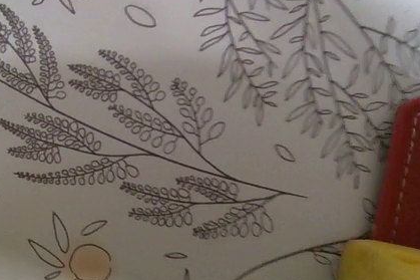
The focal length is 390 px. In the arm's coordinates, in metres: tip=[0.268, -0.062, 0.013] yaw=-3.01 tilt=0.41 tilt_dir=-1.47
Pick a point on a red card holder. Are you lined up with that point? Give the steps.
Red card holder: pixel (414, 176)
Spot straight below the gripper: (159, 254)
Gap right in the picture ≈ 0.061 m
Gap up in the picture ≈ 0.019 m
Picture right, in the arm's axes = (cos(yaw), sin(yaw)) = (cos(-3.01), sin(-3.01)) = (-0.991, -0.131)
Picture up, in the arm's axes = (-sin(yaw), cos(yaw)) = (0.131, -0.991)
Move = gap right × picture right + gap up × picture up = 0.061 × (-0.991, -0.131) + 0.019 × (0.131, -0.991) = (-0.058, -0.027) m
Target = tip + move = (0.268, -0.062) + (-0.058, -0.027) = (0.210, -0.089) m
Distance to move = √((-0.058)² + (-0.027)²) = 0.064 m
Lined up (within 0.02 m)? 0.064 ≥ 0.02, so no
